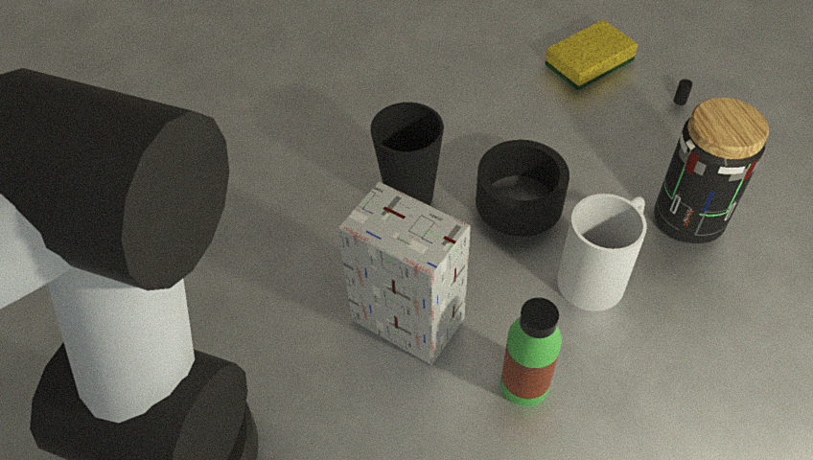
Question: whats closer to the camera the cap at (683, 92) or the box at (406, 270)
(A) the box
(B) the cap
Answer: (A) the box

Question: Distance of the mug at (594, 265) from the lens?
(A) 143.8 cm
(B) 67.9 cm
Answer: (B) 67.9 cm

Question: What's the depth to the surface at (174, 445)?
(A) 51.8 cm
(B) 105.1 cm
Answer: (A) 51.8 cm

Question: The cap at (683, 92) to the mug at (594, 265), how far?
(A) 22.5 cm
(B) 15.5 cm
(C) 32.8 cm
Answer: (C) 32.8 cm

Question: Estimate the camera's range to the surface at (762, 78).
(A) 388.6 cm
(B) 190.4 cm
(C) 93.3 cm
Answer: (C) 93.3 cm

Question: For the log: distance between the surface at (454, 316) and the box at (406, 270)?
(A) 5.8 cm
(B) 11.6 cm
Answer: (B) 11.6 cm

